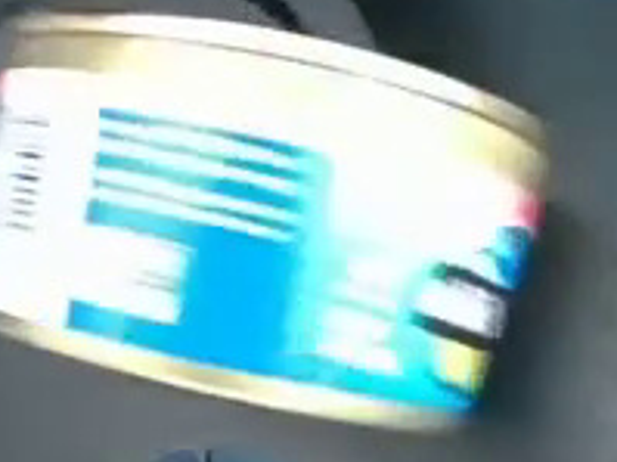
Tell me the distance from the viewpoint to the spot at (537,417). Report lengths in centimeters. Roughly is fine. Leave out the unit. 18
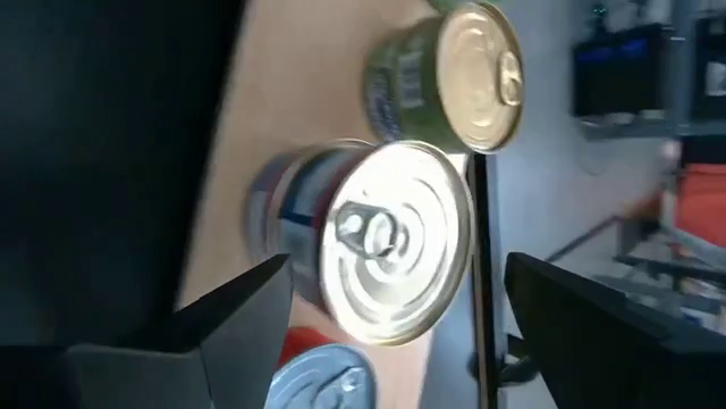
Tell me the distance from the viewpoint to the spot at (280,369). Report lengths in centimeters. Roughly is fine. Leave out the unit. 19
